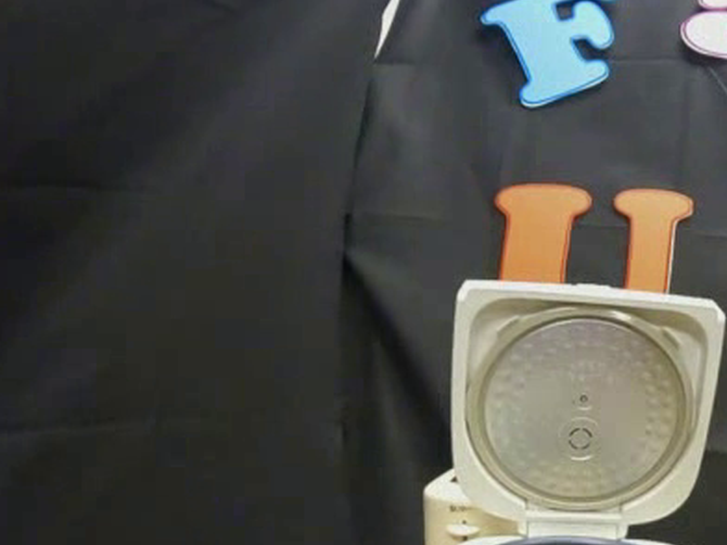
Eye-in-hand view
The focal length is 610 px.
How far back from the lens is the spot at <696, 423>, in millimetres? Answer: approx. 413 millimetres
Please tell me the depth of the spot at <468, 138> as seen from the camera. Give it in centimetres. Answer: approx. 104.2 centimetres
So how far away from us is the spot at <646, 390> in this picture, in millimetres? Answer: approx. 433 millimetres
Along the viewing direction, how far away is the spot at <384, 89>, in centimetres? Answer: approx. 114.1 centimetres
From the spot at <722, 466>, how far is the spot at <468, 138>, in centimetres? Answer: approx. 76.7 centimetres
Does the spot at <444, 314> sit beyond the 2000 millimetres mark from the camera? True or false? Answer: false
